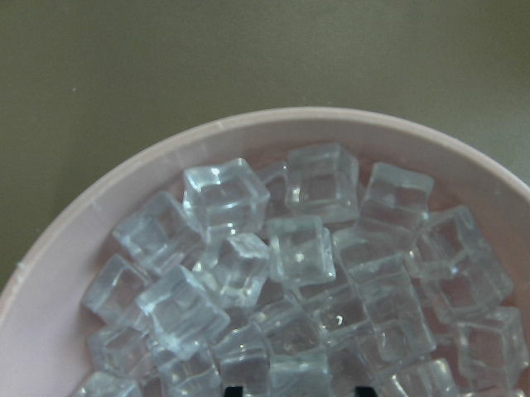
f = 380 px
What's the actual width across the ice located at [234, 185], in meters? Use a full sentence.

The real width of the ice located at [234, 185] is roughly 0.030 meters.

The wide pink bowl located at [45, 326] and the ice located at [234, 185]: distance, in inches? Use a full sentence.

The vector from the wide pink bowl located at [45, 326] to the ice located at [234, 185] has a length of 3.1 inches.

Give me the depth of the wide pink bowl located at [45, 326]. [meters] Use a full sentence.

The depth of the wide pink bowl located at [45, 326] is 0.127 meters.

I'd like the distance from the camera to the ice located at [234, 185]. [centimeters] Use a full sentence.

The ice located at [234, 185] sits 13.9 centimeters from the camera.

